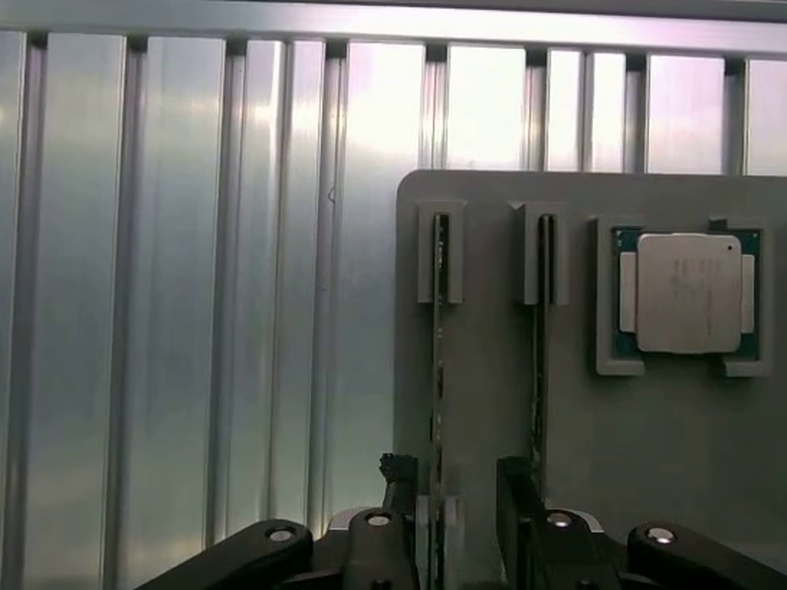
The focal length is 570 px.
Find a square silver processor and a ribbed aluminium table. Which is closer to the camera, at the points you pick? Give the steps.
Square silver processor: at (687, 291), depth: about 20.2 cm
Ribbed aluminium table: at (189, 344), depth: about 22.2 cm
Depths: 20.2 < 22.2
Closer: square silver processor
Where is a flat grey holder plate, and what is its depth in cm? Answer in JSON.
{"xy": [604, 458], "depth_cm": 21.3}
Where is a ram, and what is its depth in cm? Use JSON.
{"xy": [439, 344], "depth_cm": 20.1}
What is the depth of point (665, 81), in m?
0.225
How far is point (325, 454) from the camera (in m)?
0.221
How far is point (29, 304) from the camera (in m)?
0.222
